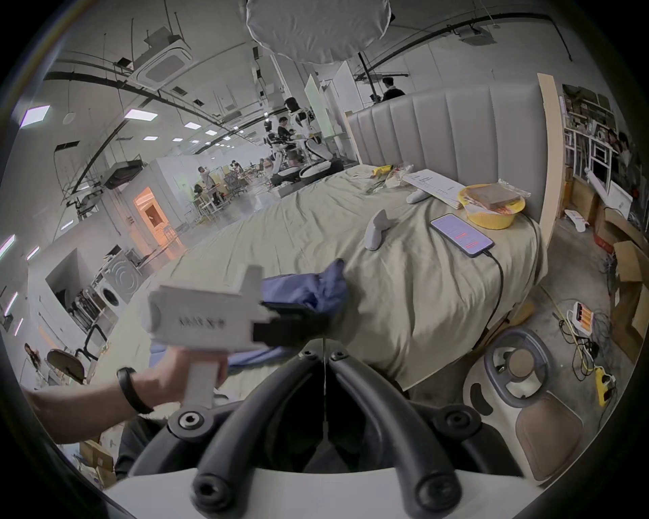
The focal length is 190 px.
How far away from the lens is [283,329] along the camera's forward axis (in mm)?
204

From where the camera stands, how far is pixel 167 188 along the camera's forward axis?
4964 mm

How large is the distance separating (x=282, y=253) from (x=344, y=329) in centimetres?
34.4

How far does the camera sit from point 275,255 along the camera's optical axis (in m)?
0.574

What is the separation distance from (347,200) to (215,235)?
866mm

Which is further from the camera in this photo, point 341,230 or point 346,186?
point 346,186

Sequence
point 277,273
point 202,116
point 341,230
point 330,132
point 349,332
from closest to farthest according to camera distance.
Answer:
point 349,332
point 277,273
point 341,230
point 330,132
point 202,116

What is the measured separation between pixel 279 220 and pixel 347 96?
287.3 centimetres

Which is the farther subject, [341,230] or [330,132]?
[330,132]

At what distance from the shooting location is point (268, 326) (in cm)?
18.5

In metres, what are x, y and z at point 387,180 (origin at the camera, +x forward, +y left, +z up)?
(0.702, -0.252, 0.318)

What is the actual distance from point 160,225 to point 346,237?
7.804 m

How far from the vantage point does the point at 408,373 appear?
22.4cm

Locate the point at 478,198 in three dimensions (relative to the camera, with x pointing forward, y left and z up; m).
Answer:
(0.336, -0.356, 0.143)

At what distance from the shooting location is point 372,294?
0.335 metres

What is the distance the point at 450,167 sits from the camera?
0.522 m

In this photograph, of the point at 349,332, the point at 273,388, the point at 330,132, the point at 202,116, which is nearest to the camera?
the point at 273,388

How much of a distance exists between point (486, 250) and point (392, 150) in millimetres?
696

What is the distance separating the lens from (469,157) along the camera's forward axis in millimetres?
420

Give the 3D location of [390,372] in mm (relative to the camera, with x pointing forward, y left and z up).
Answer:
(231, -93, -158)

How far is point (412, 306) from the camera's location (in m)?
0.285

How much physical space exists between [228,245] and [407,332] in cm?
82.8

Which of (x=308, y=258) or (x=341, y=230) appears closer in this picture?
(x=308, y=258)
